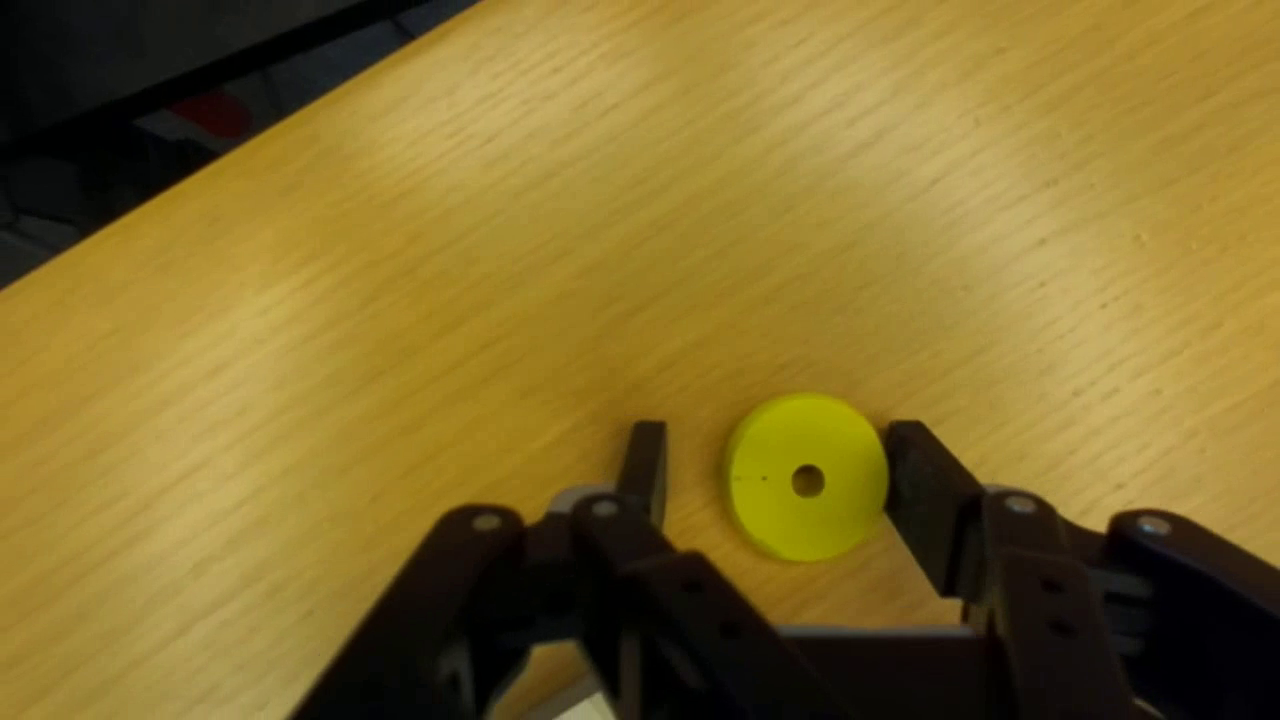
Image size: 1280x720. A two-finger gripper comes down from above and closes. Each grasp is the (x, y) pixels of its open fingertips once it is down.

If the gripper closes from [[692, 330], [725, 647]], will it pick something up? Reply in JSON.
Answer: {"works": false, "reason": "slips"}

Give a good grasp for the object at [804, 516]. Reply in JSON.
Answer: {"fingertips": [[723, 578], [873, 368]]}

